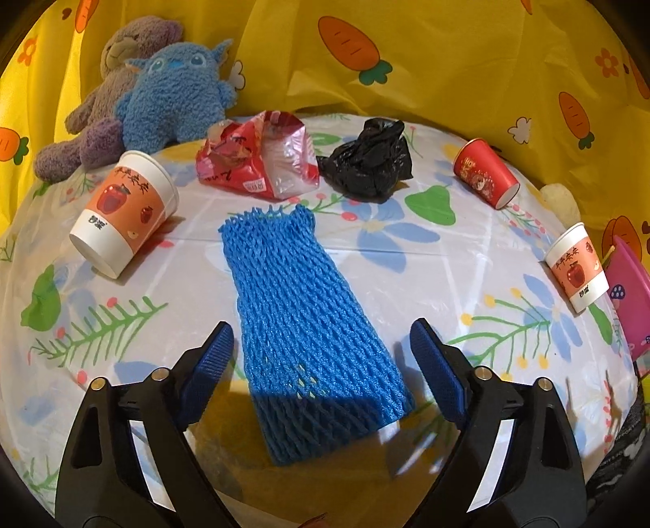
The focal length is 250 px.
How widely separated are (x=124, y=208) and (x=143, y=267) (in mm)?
49

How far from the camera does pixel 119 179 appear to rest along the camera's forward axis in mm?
127

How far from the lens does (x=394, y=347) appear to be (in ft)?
0.441

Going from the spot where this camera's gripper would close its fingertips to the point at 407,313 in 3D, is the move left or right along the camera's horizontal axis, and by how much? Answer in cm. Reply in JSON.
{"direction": "right", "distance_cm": 5.6}

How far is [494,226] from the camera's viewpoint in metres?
0.238

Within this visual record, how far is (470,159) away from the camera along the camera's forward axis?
0.266 metres

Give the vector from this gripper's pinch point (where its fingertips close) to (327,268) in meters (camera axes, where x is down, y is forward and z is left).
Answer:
(-0.028, 0.029, -0.004)

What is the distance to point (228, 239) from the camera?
0.571ft

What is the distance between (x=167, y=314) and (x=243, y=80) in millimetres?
376

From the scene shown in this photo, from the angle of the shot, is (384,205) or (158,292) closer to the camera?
(158,292)

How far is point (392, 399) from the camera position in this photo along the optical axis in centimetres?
10.5

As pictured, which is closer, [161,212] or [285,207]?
[161,212]

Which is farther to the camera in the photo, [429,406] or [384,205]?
[384,205]

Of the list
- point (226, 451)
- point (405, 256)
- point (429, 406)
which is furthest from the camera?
point (405, 256)

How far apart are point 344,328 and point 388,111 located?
435 millimetres

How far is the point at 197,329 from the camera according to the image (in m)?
0.129

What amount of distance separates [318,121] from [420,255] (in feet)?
0.988

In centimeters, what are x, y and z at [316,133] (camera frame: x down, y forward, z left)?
(-18.6, 33.6, 0.7)

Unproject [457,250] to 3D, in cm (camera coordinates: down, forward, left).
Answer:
(-0.7, 20.0, -12.3)

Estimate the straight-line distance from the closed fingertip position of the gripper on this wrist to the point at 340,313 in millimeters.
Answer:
14

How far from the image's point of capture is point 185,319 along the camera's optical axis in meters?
0.132

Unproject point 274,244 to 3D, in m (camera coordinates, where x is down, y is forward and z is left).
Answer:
(-0.010, 0.168, 0.032)

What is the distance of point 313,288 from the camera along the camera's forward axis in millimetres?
148

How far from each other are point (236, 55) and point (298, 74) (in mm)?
116

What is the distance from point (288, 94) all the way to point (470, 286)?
0.360 meters

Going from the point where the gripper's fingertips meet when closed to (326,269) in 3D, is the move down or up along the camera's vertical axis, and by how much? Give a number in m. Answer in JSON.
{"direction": "up", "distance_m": 0.028}

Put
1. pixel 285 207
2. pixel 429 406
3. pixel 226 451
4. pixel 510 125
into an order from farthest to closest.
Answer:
pixel 510 125, pixel 285 207, pixel 429 406, pixel 226 451
